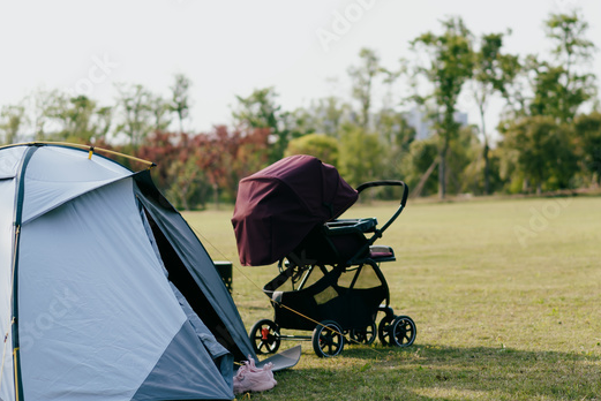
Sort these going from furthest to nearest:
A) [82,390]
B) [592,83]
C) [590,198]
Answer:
[592,83], [590,198], [82,390]

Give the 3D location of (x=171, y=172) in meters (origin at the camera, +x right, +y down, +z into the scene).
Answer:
(-7.70, -1.70, 50.94)

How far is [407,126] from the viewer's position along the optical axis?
64983 mm

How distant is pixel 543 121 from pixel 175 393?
50266 mm

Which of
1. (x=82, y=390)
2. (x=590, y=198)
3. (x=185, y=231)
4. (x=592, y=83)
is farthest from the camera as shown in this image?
(x=592, y=83)

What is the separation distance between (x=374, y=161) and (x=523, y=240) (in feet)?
123

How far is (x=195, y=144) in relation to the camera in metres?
52.2

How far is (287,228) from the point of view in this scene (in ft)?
26.2

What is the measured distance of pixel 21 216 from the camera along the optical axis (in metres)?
6.45

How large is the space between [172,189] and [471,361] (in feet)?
146

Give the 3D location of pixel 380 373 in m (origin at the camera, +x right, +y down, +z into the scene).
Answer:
(0.69, 1.51, 7.49)

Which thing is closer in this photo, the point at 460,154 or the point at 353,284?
the point at 353,284

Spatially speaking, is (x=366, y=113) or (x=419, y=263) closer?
(x=419, y=263)

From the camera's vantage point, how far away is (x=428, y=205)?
5034 centimetres

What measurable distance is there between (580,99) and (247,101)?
2605cm

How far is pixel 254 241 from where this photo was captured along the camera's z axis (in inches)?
317

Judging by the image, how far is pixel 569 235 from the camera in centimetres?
2278

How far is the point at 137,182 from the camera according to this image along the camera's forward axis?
746 centimetres

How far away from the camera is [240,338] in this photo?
7478mm

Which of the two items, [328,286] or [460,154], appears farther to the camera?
[460,154]

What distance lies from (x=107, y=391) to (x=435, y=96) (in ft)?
177

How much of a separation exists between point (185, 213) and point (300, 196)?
35.7 meters

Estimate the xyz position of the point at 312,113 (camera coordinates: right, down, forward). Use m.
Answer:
(0.95, -7.16, 69.83)
